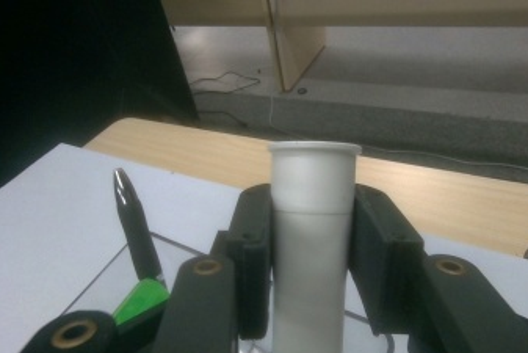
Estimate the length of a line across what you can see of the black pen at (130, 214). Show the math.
True span ≈ 5.5 cm
Endpoints: (117, 170), (151, 278)
Apparent span = √((151 − 117)² + (278 − 170)²) = 113 px
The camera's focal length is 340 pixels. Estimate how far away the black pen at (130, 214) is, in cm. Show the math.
Depth = focal length × true span ÷ apparent span = 340 × 5.5 ÷ 113 = 16.5 cm
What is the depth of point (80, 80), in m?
1.059
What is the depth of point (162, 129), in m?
0.473
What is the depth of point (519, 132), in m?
1.316
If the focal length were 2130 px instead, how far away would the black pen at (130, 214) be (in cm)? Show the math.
Depth = focal length × true span ÷ apparent span = 2130 × 5.5 ÷ 113 = 103.7 cm
